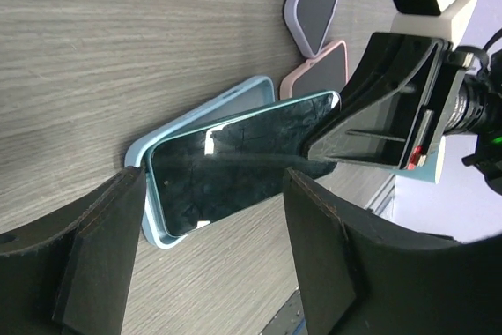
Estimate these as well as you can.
Is the pink-cased phone at (x=322, y=72) located at the right of the gripper, in this picture? -> yes
